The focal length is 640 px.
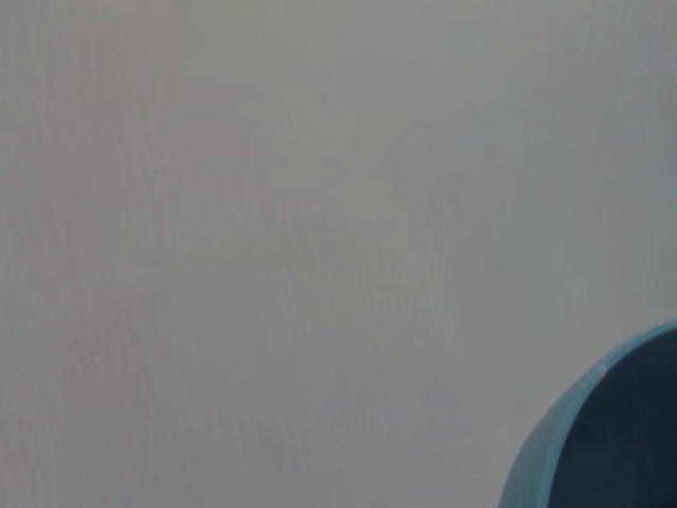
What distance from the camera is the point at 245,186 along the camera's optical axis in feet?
1.295

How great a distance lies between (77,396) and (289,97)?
0.686 feet

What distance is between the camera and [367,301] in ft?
1.374

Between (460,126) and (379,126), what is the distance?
0.063 m

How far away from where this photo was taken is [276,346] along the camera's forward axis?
0.392m

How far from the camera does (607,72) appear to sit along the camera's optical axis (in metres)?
0.509

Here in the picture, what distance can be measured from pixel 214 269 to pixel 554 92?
287 mm

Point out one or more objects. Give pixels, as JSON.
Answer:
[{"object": "blue bowl", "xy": [599, 438]}]

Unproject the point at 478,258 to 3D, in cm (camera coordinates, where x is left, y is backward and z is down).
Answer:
(-10.3, -45.3, 0.1)

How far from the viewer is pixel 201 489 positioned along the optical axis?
1.190ft

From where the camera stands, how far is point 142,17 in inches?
14.71

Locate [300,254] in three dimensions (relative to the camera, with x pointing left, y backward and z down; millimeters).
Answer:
(19, -406, -1)

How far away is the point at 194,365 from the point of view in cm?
37.0

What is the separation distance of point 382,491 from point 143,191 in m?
0.230

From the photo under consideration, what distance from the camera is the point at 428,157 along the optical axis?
17.02 inches
